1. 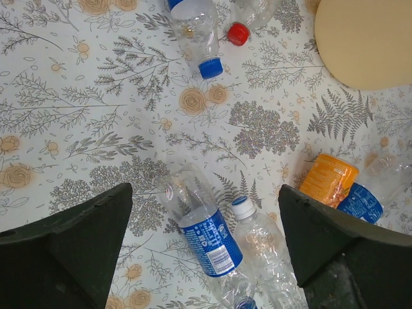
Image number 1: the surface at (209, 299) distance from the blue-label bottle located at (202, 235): 131 millimetres
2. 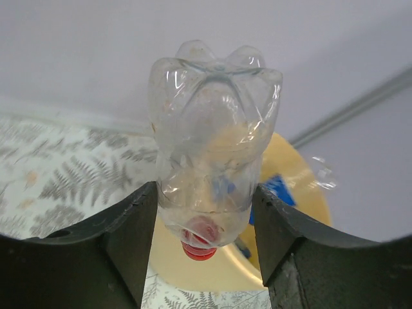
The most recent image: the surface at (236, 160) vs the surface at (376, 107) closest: the surface at (236, 160)
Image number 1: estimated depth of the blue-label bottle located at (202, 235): 305 millimetres
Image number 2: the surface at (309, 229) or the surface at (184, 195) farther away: the surface at (184, 195)
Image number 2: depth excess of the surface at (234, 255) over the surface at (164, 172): 127 millimetres
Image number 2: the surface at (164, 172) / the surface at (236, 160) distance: 41 millimetres
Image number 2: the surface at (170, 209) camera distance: 140 millimetres
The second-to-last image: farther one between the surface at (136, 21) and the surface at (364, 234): the surface at (136, 21)
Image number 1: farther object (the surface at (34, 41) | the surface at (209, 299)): the surface at (209, 299)
